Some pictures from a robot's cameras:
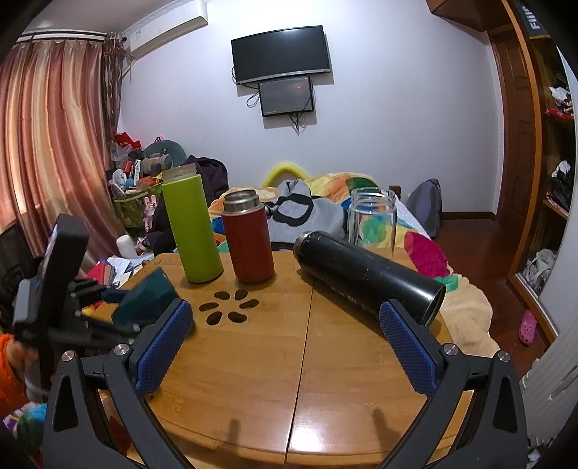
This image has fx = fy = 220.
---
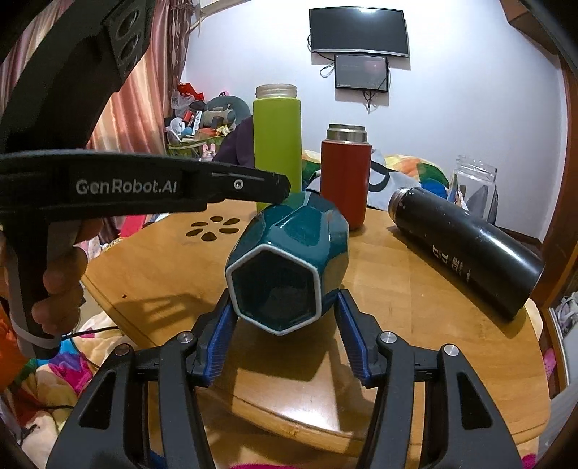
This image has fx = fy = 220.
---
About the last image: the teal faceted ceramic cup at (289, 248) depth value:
88 millimetres
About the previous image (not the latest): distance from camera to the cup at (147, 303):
194 millimetres
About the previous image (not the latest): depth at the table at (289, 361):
190 millimetres
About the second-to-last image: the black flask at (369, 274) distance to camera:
212 millimetres
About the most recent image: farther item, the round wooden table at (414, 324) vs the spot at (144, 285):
the spot at (144, 285)
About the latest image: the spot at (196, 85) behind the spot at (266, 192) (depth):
1647 millimetres
